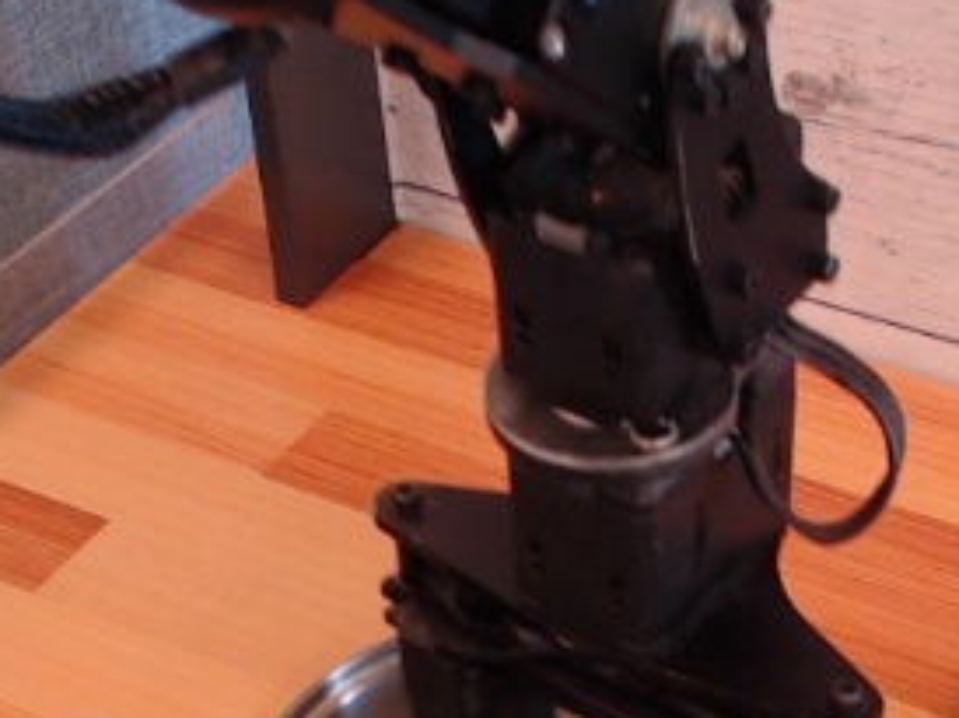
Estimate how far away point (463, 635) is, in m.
0.382
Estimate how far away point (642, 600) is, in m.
0.341
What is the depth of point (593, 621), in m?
0.351
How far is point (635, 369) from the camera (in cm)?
31.1
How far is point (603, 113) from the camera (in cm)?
26.4
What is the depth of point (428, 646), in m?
0.378
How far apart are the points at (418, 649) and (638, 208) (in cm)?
10.6
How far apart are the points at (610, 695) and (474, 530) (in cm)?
3.8
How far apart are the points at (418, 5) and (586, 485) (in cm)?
9.8
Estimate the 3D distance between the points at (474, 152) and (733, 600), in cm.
9.1
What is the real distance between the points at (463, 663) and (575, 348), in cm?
8.2
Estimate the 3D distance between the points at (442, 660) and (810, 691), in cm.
7.1
